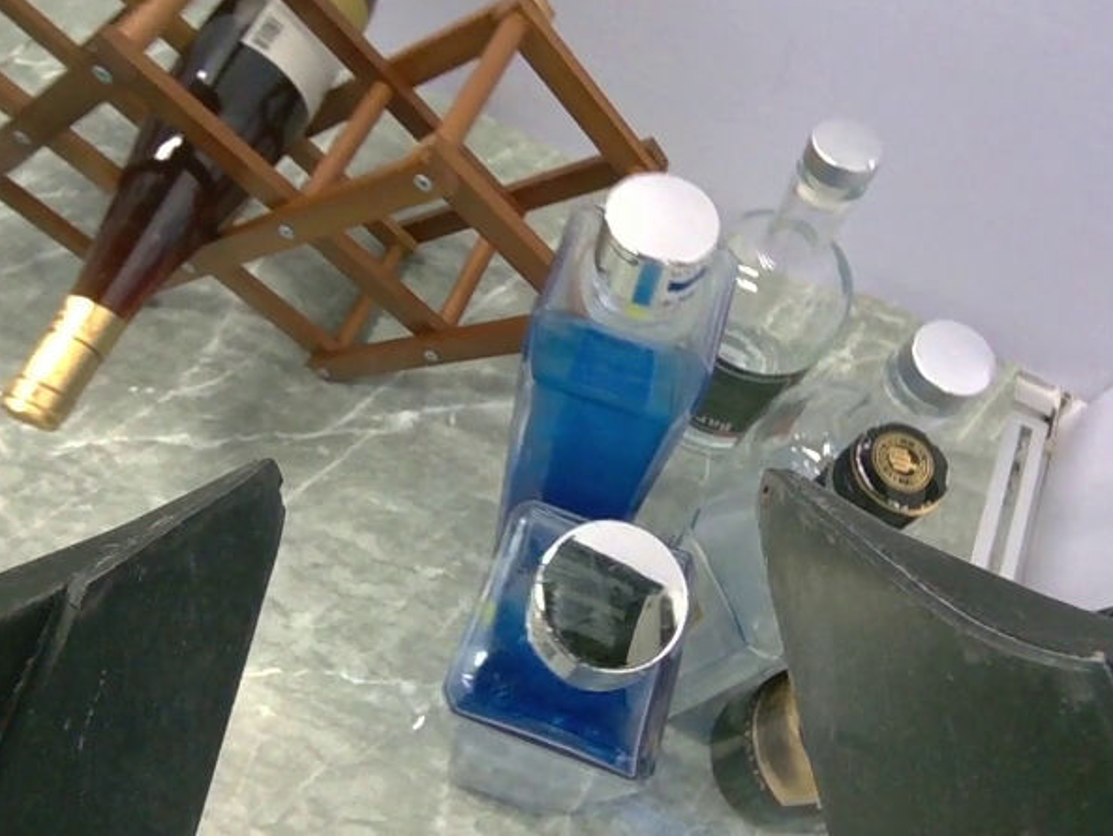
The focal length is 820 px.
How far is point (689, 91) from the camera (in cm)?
56.9
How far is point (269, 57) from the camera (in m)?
0.441
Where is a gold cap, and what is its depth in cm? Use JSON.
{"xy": [44, 389], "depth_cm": 37.8}
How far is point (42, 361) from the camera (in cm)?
38.1
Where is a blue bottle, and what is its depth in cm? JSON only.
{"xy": [635, 299], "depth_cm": 24.5}
